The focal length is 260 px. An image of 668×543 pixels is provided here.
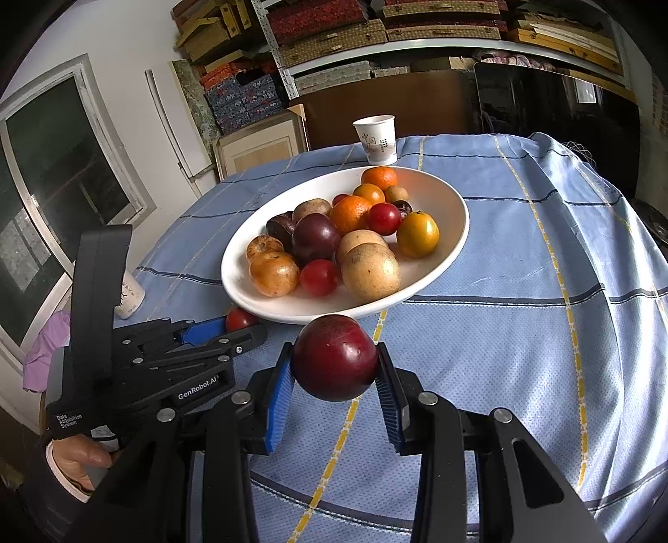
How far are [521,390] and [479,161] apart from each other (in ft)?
1.242

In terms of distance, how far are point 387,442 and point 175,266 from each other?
40.2 cm

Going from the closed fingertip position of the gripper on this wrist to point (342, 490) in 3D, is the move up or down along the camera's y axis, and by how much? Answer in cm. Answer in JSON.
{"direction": "down", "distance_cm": 8.5}

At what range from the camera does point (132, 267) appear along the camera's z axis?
1037 millimetres

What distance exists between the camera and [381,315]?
0.200 m

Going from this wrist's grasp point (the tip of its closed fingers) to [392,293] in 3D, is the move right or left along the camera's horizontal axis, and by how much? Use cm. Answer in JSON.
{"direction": "right", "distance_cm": 3.8}

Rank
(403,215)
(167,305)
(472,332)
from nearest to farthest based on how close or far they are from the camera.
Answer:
(472,332) → (403,215) → (167,305)

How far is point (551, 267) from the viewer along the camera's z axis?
0.175 meters

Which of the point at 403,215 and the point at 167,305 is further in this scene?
the point at 167,305

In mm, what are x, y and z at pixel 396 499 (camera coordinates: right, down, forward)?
(34, 121, 104)

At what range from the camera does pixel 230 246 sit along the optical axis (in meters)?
0.275

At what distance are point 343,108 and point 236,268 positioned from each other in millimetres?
1172

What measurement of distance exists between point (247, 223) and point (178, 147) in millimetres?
1400

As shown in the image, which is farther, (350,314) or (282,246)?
(282,246)

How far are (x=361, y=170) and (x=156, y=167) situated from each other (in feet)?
4.532

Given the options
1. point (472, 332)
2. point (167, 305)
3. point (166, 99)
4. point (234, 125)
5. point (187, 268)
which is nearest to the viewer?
point (472, 332)

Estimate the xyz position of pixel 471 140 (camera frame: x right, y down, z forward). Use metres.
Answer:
(0.274, -0.290, 0.406)

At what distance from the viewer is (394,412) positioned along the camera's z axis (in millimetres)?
76

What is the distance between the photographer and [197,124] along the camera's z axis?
122.5 cm

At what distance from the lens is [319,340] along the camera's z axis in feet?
0.343

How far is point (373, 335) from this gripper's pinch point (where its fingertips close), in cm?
6.5

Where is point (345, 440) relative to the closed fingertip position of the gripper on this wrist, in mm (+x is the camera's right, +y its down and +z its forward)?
(5, 60, 10)

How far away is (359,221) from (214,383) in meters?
0.180

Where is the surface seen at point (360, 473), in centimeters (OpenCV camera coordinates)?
(1.5, 11.1, 12.2)

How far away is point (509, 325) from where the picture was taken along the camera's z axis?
0.516ft

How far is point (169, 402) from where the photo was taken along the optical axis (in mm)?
98
